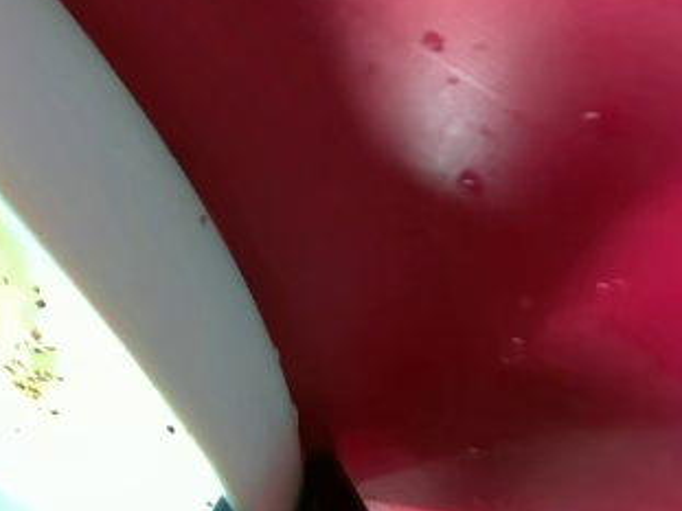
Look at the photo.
### What's the camera depth reading for the point at 275,259?
2.9 inches

### Of the point at 112,376 and the point at 481,237, which has the smaller depth?
The point at 481,237

### does the point at 268,411 sit closer to the lens than the point at 316,16 does
(yes/no)
No

### closer one? the point at 314,231 / the point at 58,356
The point at 314,231

